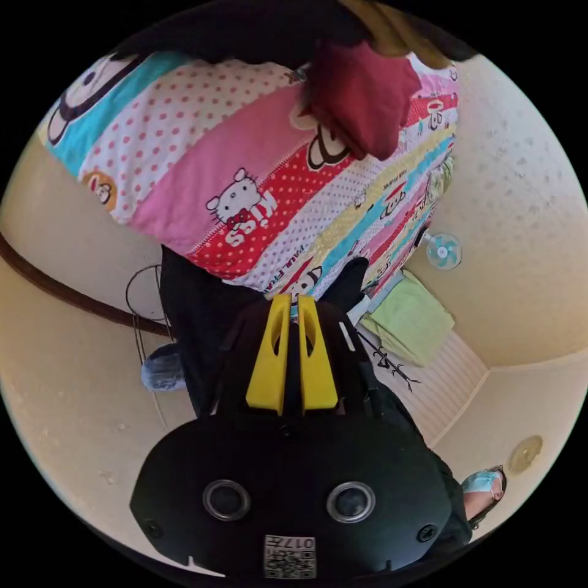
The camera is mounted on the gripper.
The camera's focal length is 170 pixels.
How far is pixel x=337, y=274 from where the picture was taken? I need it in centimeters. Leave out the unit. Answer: 72.5
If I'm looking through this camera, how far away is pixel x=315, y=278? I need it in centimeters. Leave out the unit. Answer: 59.8
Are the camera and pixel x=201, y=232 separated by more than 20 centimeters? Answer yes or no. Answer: Yes.
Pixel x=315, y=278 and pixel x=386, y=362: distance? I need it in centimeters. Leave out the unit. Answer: 252.7
